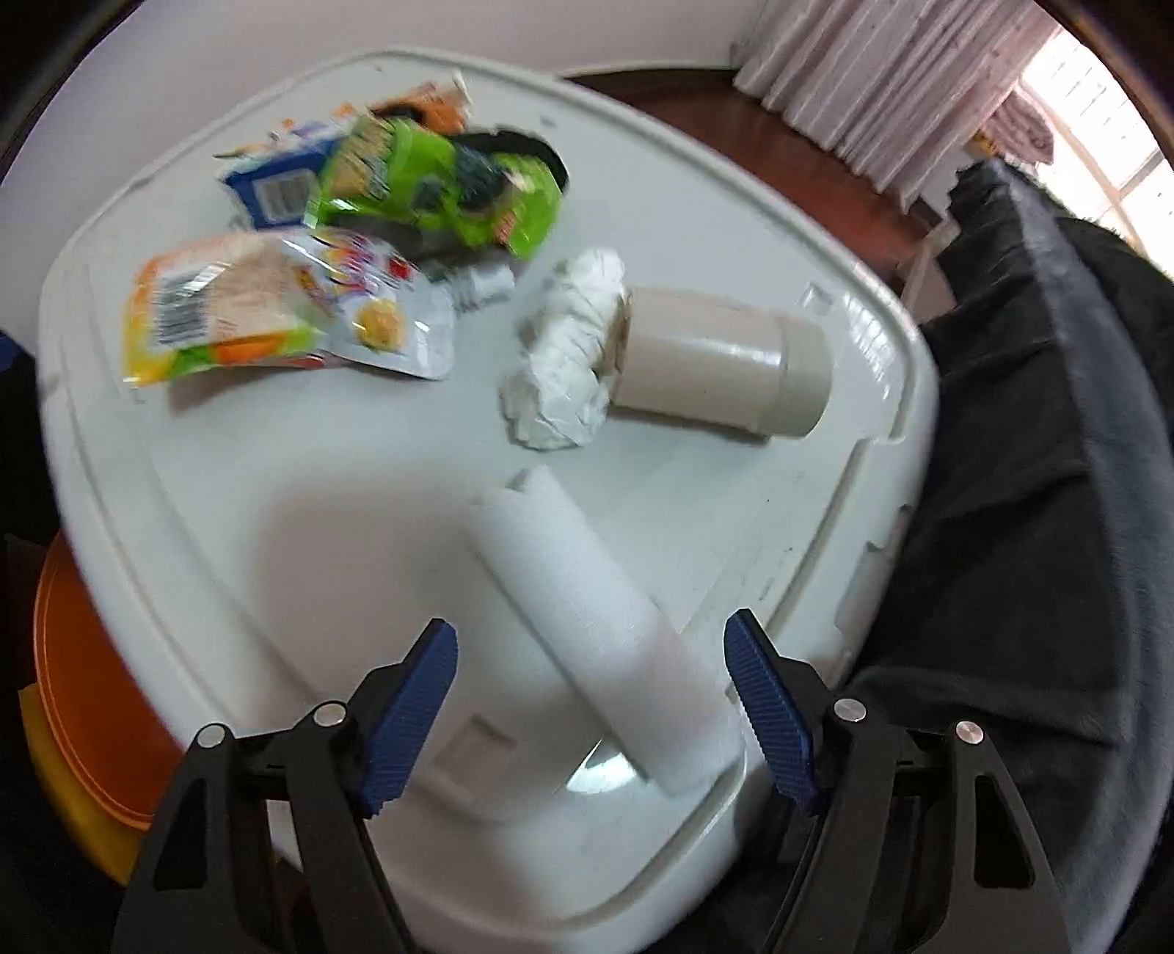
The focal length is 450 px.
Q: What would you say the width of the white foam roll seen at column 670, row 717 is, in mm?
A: 37mm, roughly.
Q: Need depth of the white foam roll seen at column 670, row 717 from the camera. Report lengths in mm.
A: I'd estimate 135mm.
